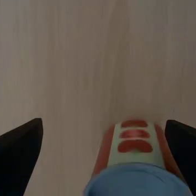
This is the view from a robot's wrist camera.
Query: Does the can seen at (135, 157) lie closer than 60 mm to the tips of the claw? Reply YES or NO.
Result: YES
